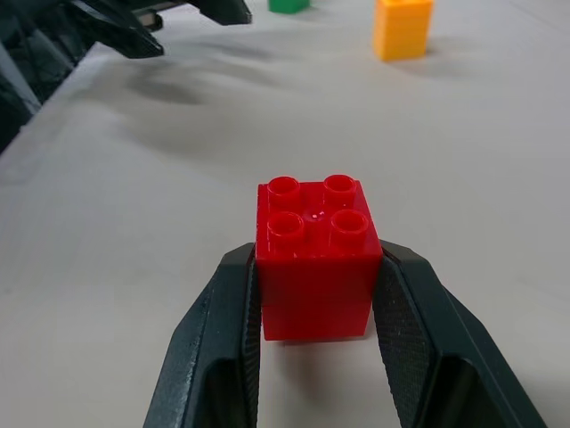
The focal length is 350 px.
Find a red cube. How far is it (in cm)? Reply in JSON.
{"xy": [317, 245], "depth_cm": 8.3}
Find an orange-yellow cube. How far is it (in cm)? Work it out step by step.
Pixel: (403, 20)
Edge pixels: (374, 30), (427, 30)
Span in the image = 427 - 374 = 53 px
True span ≈ 3.7 cm
Depth = focal length · true span / span in the image = 350 · 3.7 / 53 = 24.4 cm
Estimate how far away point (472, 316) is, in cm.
6.4
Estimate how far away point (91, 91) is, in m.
0.263
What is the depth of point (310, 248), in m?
0.082
